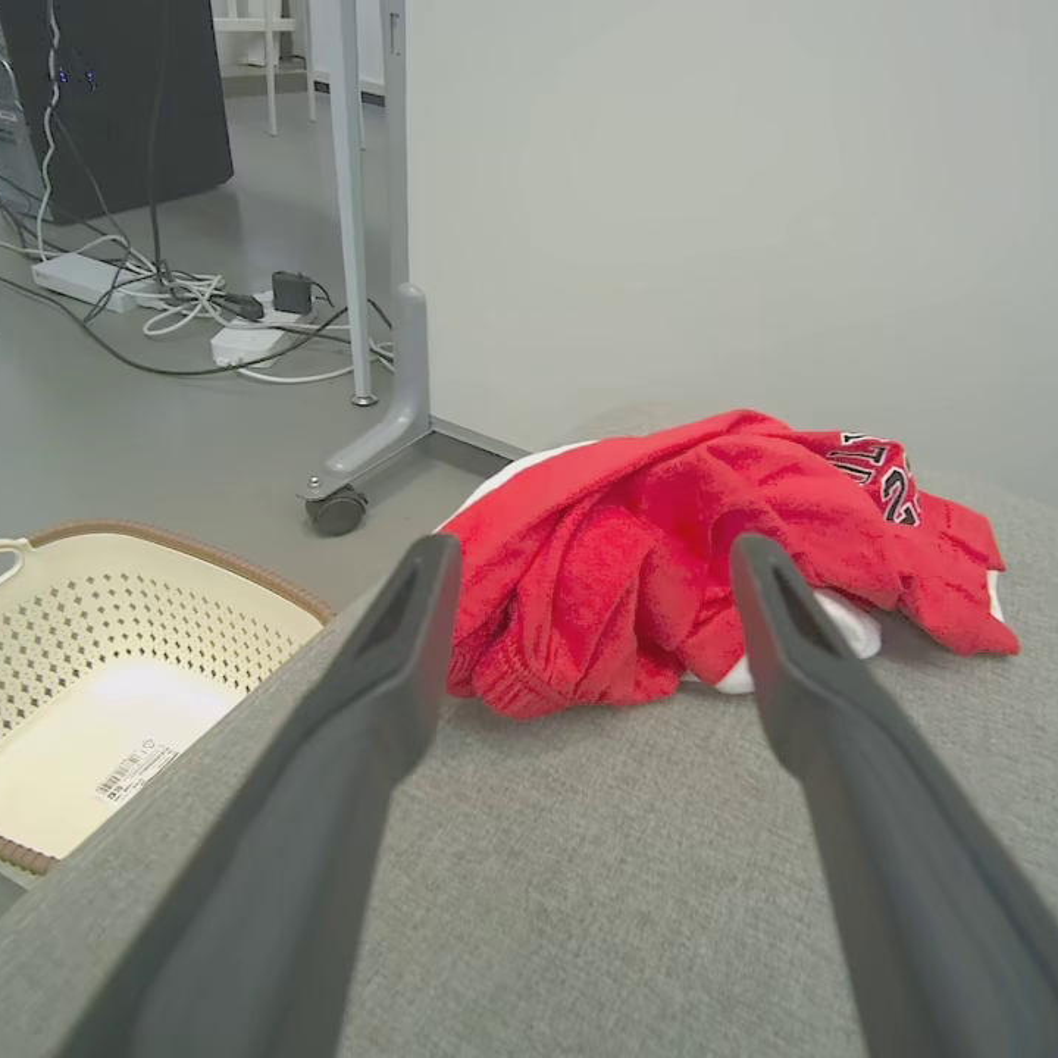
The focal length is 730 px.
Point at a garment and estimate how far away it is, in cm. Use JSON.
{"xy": [625, 582], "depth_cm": 21.9}
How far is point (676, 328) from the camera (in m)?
0.75
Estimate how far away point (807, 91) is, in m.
0.59
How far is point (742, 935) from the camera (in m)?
0.18
